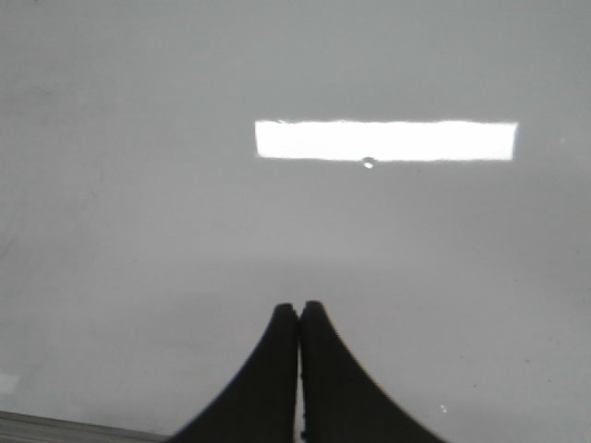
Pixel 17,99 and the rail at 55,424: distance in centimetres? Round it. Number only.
17
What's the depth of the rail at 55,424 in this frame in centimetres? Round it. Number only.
18
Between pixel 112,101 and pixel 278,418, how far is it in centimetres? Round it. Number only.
22
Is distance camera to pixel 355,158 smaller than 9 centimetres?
Nope.
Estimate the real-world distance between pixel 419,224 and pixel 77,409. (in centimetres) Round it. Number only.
16
